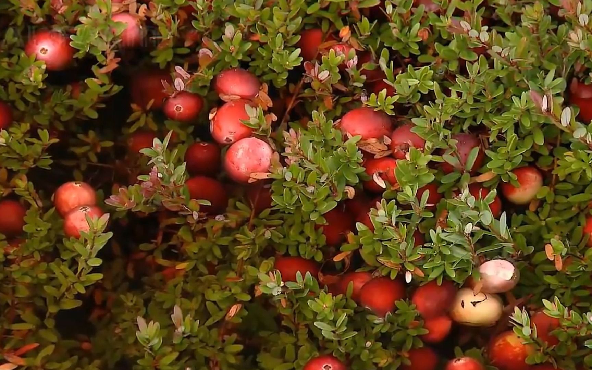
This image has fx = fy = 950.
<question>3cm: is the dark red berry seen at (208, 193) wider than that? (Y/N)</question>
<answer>N</answer>
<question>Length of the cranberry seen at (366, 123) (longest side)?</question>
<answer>I'd say 1.7cm.</answer>
